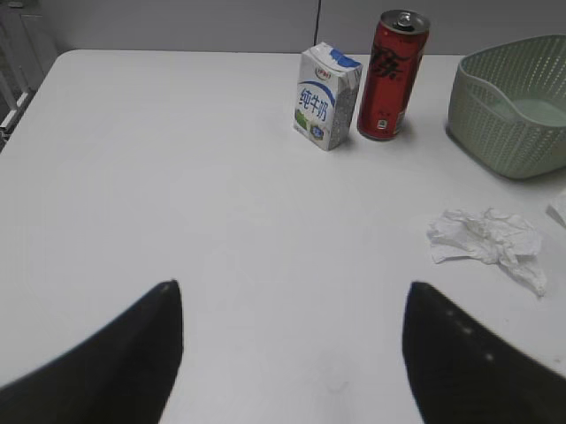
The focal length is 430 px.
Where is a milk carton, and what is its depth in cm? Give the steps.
Position in the image: (329, 75)
Edge pixels: (317, 145), (333, 48)
Span in pixels = sqrt((333 - 317)^2 + (145 - 48)^2) = 98 px
Real span ≈ 11.0 cm
Distance from the camera = focal length * real span / span in pixels = 430 * 11.0 / 98 = 48.3 cm
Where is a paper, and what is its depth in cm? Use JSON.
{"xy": [498, 238], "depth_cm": 42.2}
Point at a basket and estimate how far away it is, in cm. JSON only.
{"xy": [508, 101], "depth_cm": 43.9}
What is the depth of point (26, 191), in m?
0.449
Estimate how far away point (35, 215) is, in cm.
42.6
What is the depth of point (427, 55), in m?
0.709
